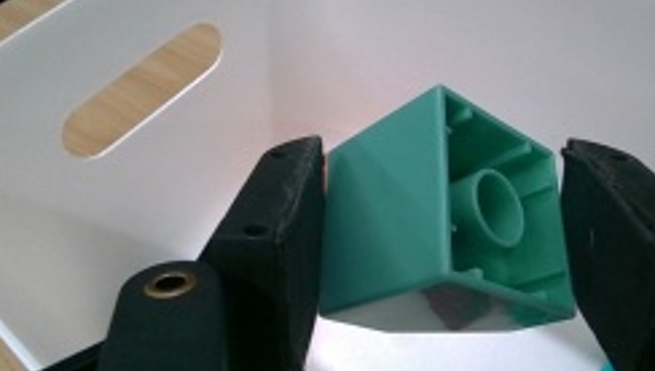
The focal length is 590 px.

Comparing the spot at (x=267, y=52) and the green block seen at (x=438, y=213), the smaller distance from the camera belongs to the green block seen at (x=438, y=213).
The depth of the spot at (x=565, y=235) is 9.8 centimeters.
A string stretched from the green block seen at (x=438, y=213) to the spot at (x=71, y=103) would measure 19.5 centimeters.
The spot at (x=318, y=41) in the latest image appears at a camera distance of 29.0 centimeters.
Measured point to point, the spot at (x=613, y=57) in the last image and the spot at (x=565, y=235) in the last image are 11.9 centimeters apart.
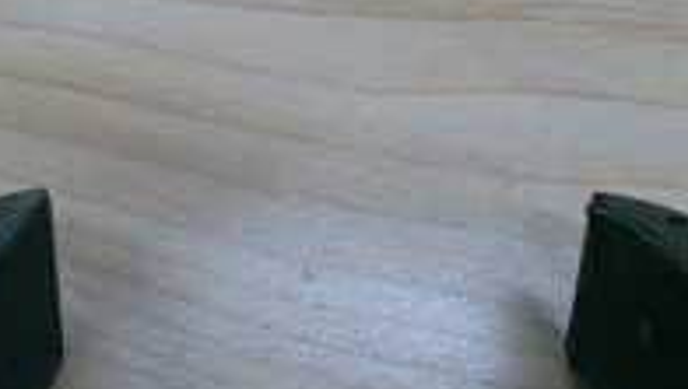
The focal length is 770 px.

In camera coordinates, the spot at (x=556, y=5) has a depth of 14.1 centimeters.
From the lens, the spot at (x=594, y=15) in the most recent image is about 14.0 centimeters away.
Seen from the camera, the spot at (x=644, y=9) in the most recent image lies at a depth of 14.3 centimeters.
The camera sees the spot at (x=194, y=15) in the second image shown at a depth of 13.1 centimeters.
